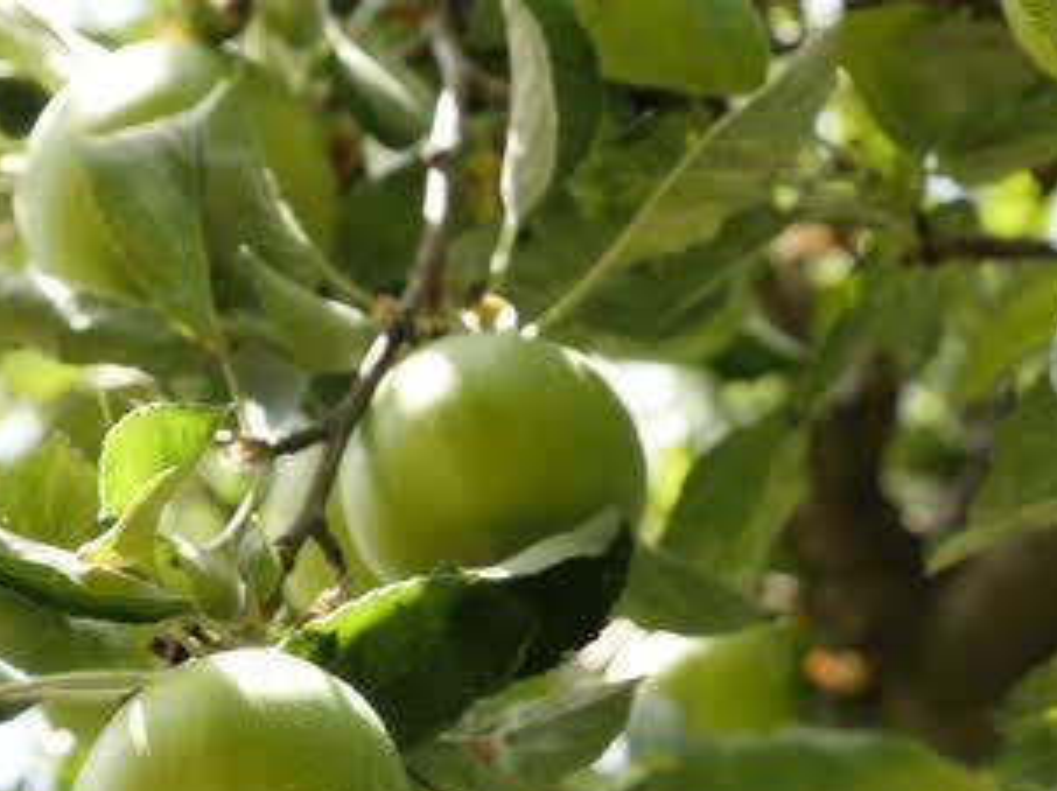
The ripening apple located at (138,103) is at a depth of 742 mm.
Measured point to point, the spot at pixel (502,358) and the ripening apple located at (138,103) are 112 mm apart.
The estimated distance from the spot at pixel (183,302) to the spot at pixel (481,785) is 112 mm.
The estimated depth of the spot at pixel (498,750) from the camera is 674 mm.
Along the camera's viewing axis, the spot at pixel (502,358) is 680 mm out.
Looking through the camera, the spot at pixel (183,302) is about 709 mm away.
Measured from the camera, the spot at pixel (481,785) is 675 mm away.
